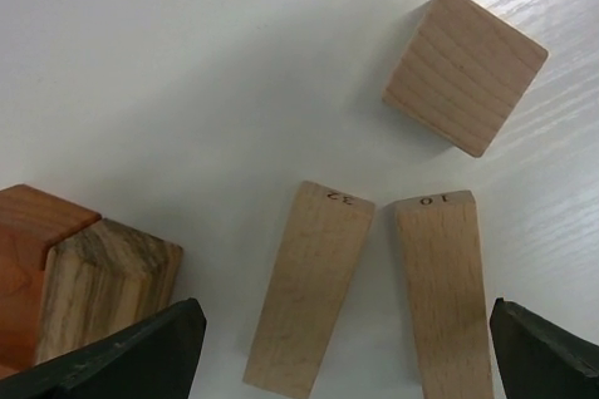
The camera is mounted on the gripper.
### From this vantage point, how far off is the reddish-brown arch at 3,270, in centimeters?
Roughly 16.8 cm.

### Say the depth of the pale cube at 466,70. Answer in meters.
The pale cube at 466,70 sits about 0.118 m away.

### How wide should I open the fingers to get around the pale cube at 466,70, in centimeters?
3.0 cm wide.

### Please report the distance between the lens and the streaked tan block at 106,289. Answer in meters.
0.146 m or so.

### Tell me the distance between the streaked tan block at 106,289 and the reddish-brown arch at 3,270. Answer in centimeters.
roughly 5.3 cm

